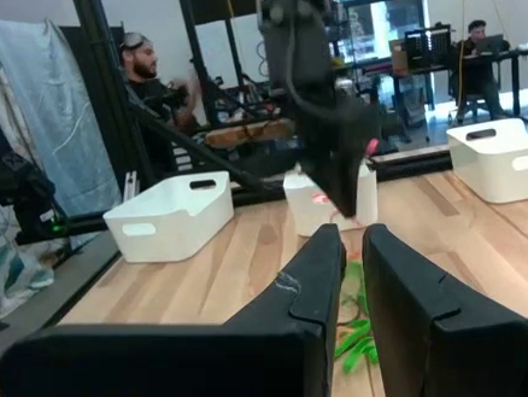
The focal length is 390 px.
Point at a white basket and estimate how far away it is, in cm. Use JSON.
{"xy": [168, 221], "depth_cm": 56.7}
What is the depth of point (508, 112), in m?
3.678
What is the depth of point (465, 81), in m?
3.529
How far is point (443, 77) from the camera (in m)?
3.732
